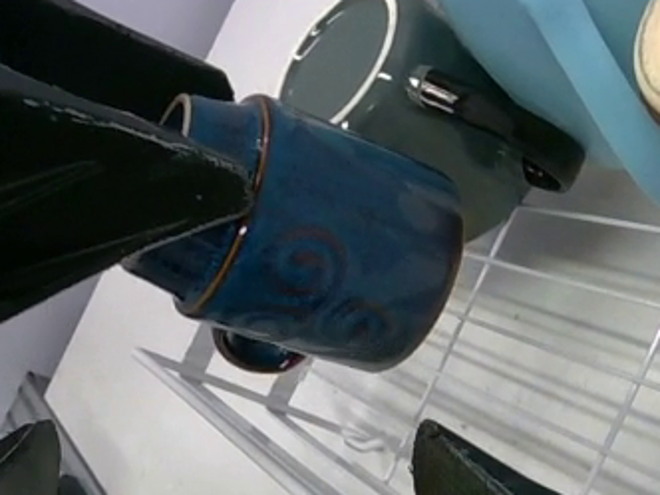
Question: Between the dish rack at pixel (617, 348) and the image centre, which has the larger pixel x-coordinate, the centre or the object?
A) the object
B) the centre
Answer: A)

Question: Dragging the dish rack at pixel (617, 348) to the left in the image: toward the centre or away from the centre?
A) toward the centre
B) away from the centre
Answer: A)

